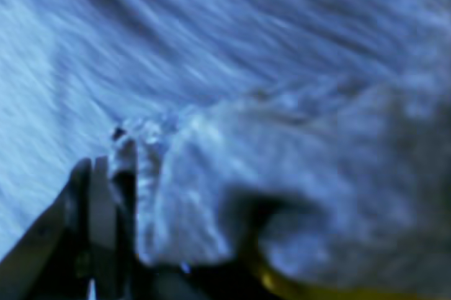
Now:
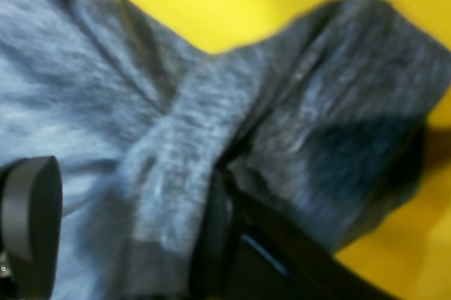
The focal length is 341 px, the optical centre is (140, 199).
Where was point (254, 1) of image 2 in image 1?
out of view
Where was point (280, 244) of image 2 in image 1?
on the gripper
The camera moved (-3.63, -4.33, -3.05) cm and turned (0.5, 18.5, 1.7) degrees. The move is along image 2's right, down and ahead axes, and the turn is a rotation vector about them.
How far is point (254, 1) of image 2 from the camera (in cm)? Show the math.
Match in image 1: out of view, so can't triangulate
Estimated depth: about 11.9 cm
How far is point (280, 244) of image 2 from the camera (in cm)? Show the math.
Match in image 1: it moves with the camera, so can't triangulate
Estimated depth: about 7.2 cm
